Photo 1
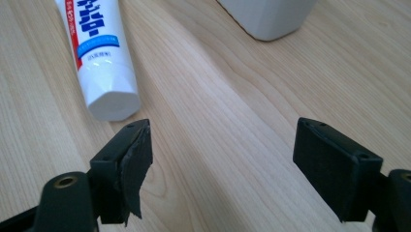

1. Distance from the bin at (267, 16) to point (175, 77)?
About 9.7 cm apart.
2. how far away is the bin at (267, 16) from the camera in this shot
The camera is 18.5 cm from the bin at (267, 16).
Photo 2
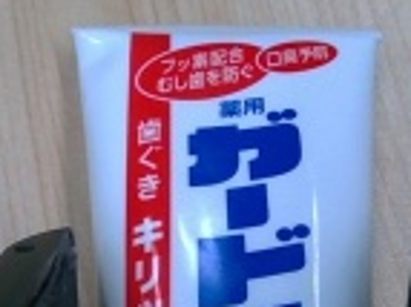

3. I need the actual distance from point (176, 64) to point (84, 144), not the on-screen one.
approx 2.3 cm
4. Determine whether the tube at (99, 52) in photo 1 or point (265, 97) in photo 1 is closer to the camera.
It looks like the tube at (99, 52) in photo 1 is nearer.
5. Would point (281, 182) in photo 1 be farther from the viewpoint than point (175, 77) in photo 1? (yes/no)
no
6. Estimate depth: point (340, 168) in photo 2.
About 11.0 cm.
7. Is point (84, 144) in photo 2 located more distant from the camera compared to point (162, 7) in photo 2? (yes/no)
no
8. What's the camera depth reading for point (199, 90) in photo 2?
I'd estimate 11.5 cm.
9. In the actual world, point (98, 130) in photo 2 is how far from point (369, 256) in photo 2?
Somewhere around 5.2 cm.
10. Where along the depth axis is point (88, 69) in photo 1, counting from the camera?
14.7 cm, roughly.
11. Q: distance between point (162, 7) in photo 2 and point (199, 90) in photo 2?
My estimate is 3.5 cm.
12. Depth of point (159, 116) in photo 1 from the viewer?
About 17.4 cm.
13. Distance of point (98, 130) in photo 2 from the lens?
Roughly 11.4 cm.
